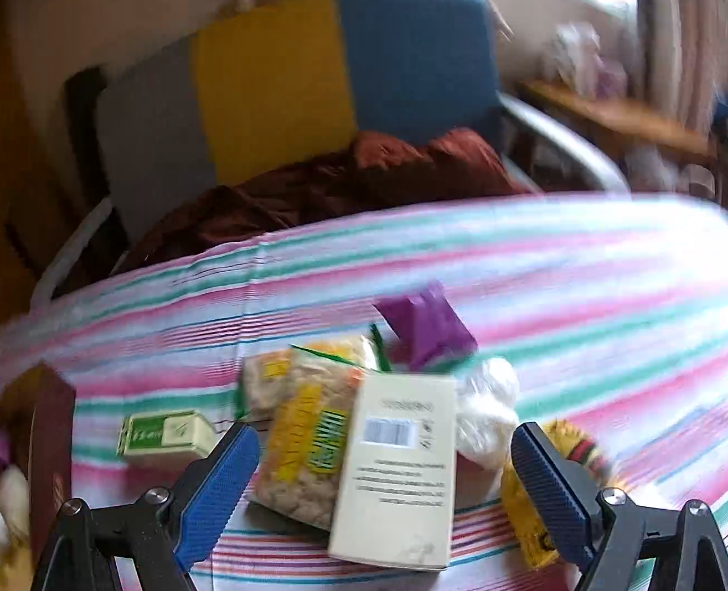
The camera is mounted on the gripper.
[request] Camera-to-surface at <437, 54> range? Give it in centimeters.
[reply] 66.6 cm
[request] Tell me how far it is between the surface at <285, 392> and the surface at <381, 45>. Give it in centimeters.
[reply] 80.9 cm
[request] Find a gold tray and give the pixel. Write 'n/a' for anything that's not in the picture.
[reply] n/a
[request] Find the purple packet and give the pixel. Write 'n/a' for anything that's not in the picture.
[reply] <428, 326>
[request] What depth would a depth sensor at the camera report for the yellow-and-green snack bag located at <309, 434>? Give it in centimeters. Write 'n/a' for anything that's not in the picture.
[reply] 17.8 cm
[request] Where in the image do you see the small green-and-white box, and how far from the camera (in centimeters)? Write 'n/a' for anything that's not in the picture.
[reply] <165, 434>, 18.3 cm
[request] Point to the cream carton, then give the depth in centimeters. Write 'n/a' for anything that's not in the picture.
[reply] <401, 470>, 14.0 cm
